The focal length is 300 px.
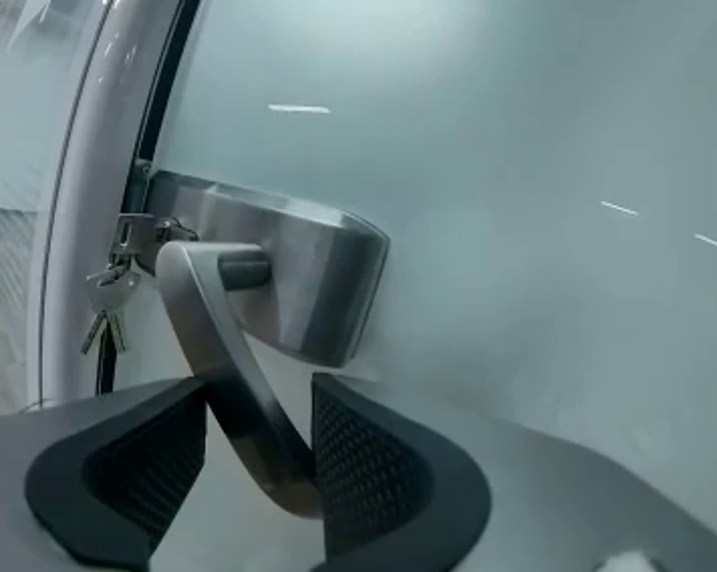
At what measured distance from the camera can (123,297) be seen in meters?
0.151

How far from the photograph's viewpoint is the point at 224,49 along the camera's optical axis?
122 millimetres

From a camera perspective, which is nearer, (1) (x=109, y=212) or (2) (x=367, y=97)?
(2) (x=367, y=97)

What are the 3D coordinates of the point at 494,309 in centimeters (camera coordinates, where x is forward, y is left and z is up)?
(11.1, -4.9, -0.9)

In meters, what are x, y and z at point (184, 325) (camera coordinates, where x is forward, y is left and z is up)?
(0.093, 0.058, -0.015)

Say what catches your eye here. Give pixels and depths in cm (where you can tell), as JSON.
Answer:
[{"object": "lever handle", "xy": [236, 373], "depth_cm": 9.4}, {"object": "steel lock plate", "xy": [295, 264]}]

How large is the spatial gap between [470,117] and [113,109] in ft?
0.586

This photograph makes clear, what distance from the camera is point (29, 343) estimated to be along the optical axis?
141 millimetres

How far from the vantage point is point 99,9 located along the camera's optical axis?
0.289 feet

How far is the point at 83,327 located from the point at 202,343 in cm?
13.0

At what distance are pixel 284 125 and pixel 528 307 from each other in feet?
0.397

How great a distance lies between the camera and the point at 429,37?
101 millimetres

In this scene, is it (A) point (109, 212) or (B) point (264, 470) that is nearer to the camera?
(B) point (264, 470)

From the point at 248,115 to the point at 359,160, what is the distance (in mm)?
61

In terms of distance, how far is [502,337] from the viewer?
0.367ft

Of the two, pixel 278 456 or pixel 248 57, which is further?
pixel 248 57

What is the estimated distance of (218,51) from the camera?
0.123 metres

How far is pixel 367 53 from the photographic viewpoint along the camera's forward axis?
0.108 m
